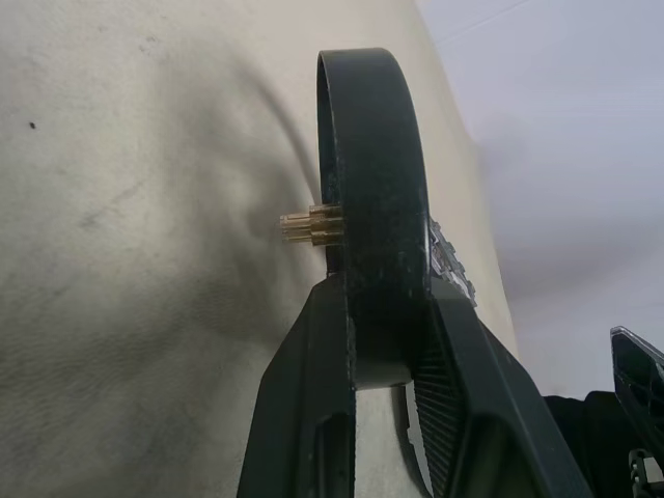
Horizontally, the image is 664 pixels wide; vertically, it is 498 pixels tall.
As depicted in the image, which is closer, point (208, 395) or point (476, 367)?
point (476, 367)

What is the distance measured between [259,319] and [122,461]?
46 millimetres

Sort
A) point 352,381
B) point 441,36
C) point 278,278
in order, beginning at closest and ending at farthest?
point 352,381 < point 278,278 < point 441,36

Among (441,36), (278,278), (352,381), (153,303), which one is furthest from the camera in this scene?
(441,36)

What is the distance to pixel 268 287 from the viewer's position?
114 mm

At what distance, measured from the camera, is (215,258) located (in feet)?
0.33

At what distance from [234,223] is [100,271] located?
0.132 ft

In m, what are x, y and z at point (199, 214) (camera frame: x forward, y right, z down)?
(0.099, -0.032, -0.009)

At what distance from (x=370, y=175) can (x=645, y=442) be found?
0.20m

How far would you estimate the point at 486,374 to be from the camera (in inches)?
2.44

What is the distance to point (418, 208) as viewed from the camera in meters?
0.07

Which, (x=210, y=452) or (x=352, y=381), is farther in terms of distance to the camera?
(x=210, y=452)

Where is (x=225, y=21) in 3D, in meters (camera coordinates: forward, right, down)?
(0.133, -0.035, -0.076)

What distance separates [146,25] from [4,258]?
0.07 m

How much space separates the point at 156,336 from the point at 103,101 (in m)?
0.05

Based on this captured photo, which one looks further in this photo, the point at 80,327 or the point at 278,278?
the point at 278,278

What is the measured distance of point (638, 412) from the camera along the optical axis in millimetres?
187

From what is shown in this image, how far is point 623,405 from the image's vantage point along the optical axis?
19.7 centimetres

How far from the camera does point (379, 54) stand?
90mm

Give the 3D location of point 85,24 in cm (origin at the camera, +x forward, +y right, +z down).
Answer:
(8.5, -5.2, -4.8)

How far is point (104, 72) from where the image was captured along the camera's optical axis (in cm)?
8.6

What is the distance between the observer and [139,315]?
79 mm

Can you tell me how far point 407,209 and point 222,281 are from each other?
0.05 meters
